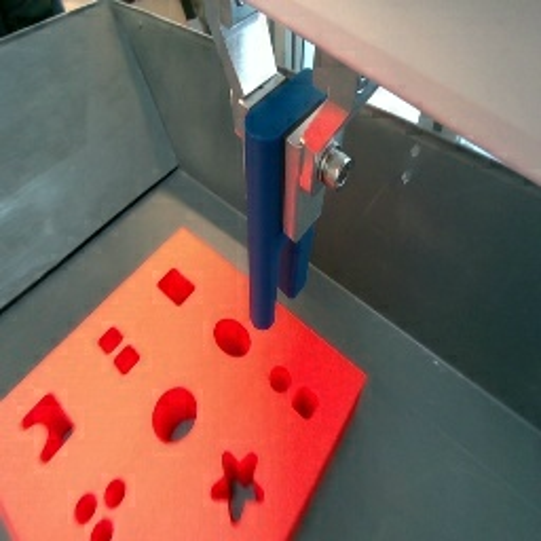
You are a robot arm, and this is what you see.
**Question:** Figure out whether the surface at (104, 273) or the surface at (434, 256) is nearer the camera.
(a) the surface at (434, 256)
(b) the surface at (104, 273)
**Answer:** a

**Question:** what depth is the surface at (66, 45) at
(a) 288 millimetres
(b) 444 millimetres
**Answer:** b

**Question:** Is the surface at (85, 292) or is the surface at (368, 30) the farther one from the camera?
(a) the surface at (368, 30)
(b) the surface at (85, 292)
**Answer:** b

**Question:** In this photo, does the surface at (332, 400) lie less than 570 millimetres from the point the shot was taken from?
(a) Yes
(b) No
**Answer:** a

**Question:** For this image, determine the depth of the surface at (474, 345).
(a) 179 millimetres
(b) 311 millimetres
**Answer:** b

**Question:** If I drew a straight line from the surface at (104, 273) to the surface at (85, 292), how long would it be?
(a) 7 millimetres
(b) 13 millimetres
(c) 27 millimetres
**Answer:** c

